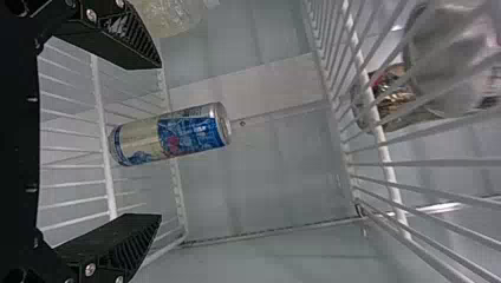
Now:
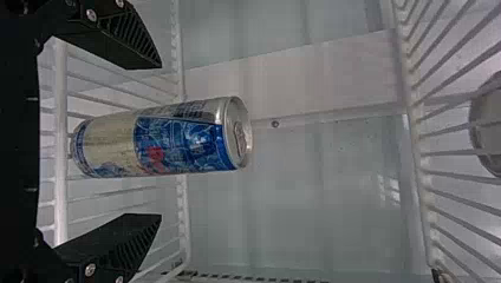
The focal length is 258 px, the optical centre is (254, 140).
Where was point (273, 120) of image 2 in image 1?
[241, 121]
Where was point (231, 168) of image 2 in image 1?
[221, 144]
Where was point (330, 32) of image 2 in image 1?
[275, 55]
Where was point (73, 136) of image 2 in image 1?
[111, 137]
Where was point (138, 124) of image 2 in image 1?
[159, 123]
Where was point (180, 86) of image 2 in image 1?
[166, 102]
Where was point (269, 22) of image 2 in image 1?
[231, 50]
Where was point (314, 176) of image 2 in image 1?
[275, 157]
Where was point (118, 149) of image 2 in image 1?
[146, 141]
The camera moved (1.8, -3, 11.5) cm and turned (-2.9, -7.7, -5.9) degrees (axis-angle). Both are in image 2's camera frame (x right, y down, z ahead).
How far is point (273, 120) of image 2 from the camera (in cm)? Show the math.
Same point in image 1: (241, 121)
Lens distortion: small
Without the rotation = (241, 121) rotated by (2.9, 7.7, 5.9) degrees = (278, 108)
Disparity in y = 108 - 120 = -12 px
Pixels from centre = 108 - 140 = -32 px
Depth = (focal length * move down - pixels from centre * move ahead) / disparity = (258 * (-3) - (-32) * 11.5) / (-12) = (-774 - (-368)) / (-12) = -406 / (-12) = 33.8 cm
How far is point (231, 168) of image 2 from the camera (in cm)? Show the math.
Same point in image 1: (221, 144)
Lens distortion: small
Without the rotation = (221, 144) rotated by (2.9, 7.7, 5.9) degrees = (256, 129)
Disparity in y = 129 - 168 = -39 px
Pixels from centre = 129 - 140 = -11 px
Depth = (focal length * move down - pixels from centre * move ahead) / disparity = (258 * (-3) - (-11) * 11.5) / (-39) = (-774 - (-126.5)) / (-39) = -647.5 / (-39) = 16.6 cm
